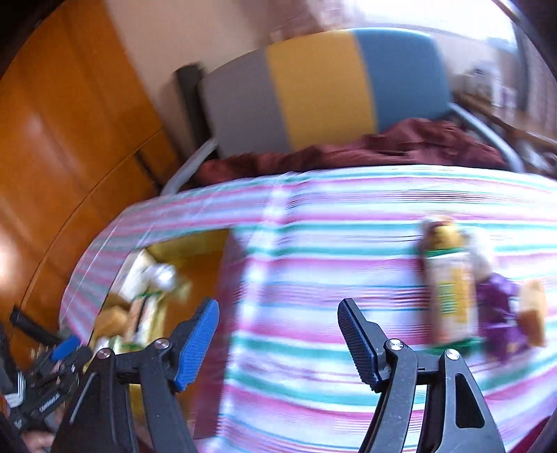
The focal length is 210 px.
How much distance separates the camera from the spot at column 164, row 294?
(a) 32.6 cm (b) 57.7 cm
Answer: a
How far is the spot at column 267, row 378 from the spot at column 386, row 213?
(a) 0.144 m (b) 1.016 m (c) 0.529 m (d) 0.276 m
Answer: d
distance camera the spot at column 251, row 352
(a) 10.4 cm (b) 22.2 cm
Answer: b
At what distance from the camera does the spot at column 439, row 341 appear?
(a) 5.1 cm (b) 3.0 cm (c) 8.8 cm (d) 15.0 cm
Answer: d
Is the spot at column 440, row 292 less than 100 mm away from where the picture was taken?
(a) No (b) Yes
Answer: a
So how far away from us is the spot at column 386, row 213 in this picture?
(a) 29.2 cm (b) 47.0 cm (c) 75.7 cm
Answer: a
